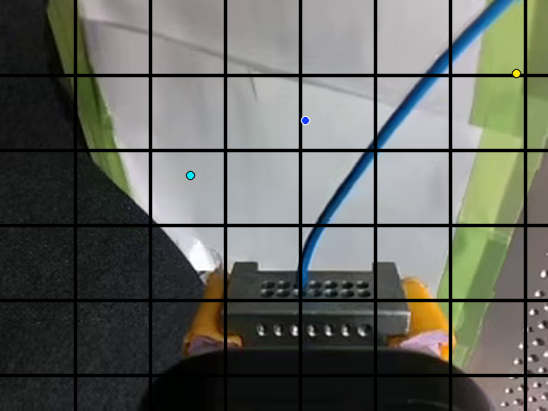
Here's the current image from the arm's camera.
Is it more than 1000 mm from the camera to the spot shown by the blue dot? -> no
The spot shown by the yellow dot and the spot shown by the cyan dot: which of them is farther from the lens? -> spot shown by the cyan dot
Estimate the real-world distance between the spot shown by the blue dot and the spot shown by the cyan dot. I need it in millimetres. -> 171
